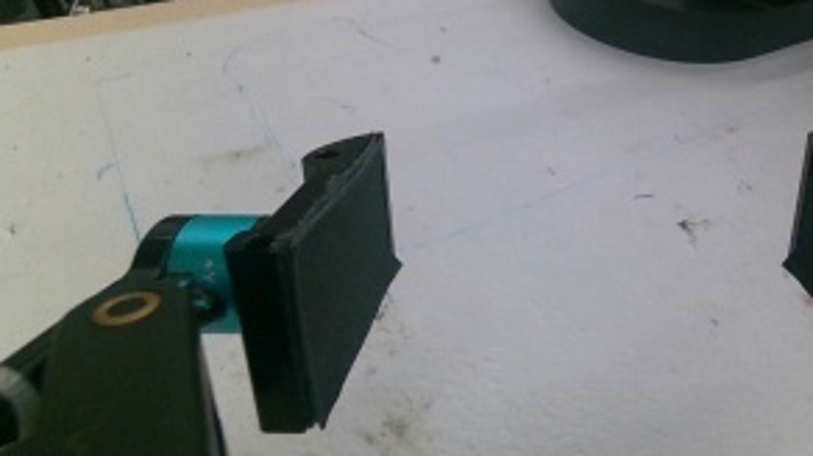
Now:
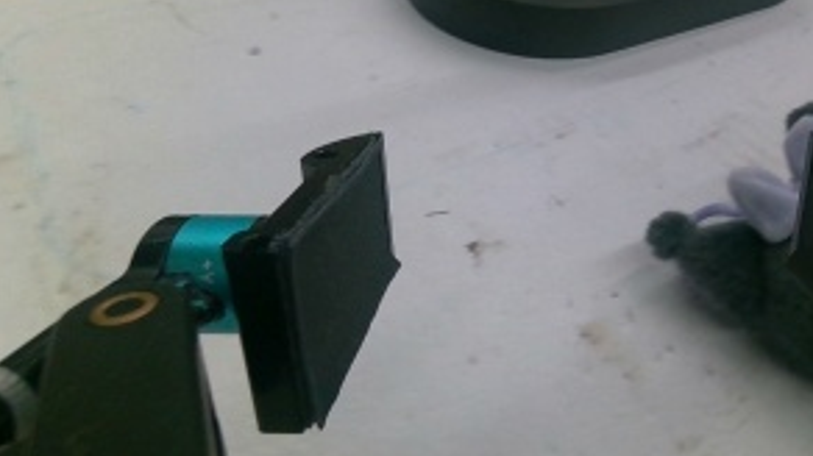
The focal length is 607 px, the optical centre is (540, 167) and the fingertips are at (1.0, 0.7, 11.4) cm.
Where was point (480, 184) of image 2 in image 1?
[673, 171]
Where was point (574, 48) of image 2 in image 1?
[721, 53]
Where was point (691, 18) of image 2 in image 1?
out of view
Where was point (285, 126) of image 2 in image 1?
[482, 122]
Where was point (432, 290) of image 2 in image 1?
[659, 261]
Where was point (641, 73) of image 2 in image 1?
[786, 75]
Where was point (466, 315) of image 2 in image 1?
[697, 283]
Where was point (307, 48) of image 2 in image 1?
[480, 56]
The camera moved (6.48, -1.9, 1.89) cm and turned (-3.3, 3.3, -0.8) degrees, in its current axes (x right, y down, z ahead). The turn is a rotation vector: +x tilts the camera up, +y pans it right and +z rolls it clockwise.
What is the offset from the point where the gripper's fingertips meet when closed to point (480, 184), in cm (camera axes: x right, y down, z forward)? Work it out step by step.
Match in image 1: (673, 171)
Lens distortion: small
Without the rotation = (673, 171) rotated by (3.3, -3.3, 0.8) degrees = (637, 138)
Disparity in x = 637 − 480 = 157 px
Pixels from centre = 637 − 540 = 97 px
Depth = (focal length × move right − pixels from centre × move ahead) ÷ disparity = (607 × 6.48 − 97 × 1.89) ÷ 157 = (3933.36 − 183.33) ÷ 157 = 3750.03 ÷ 157 = 23.9 cm
Right of the camera = (x − centre x) × depth ÷ focal length = (480 − 540) × 23.9 ÷ 607 = -2.4 cm
Down from the camera = (y − centre y) × depth ÷ focal length = (184 − 167) × 23.9 ÷ 607 = 0.7 cm
From the fingertips = (right, down, depth) − fingertips = (-2.4, 0.7, 23.9) − (1.0, 0.7, 11.4) = (-3.4, 0.0, 12.5) cm
If I closed now, would that point be between the fingertips? no
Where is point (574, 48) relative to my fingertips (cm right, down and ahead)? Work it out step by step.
Match in image 1: (721, 53)
Lens distortion: small
Without the rotation = (721, 53) rotated by (3.3, -3.3, 0.8) degrees = (687, 21)
Disparity in x = 687 − 574 = 113 px
Pixels from centre = 687 − 540 = 147 px
Depth = (focal length × move right − pixels from centre × move ahead) ÷ disparity = (607 × 6.48 − 147 × 1.89) ÷ 113 = (3933.36 − 277.83) ÷ 113 = 3655.53 ÷ 113 = 32.3 cm
Right of the camera = (x − centre x) × depth ÷ focal length = (574 − 540) × 32.3 ÷ 607 = 1.8 cm
Down from the camera = (y − centre y) × depth ÷ focal length = (48 − 167) × 32.3 ÷ 607 = -6.3 cm
From the fingertips = (right, down, depth) − fingertips = (1.8, -6.3, 32.3) − (1.0, 0.7, 11.4) = (0.8, -7.0, 20.9) cm
If I closed now, would that point be between the fingertips? no
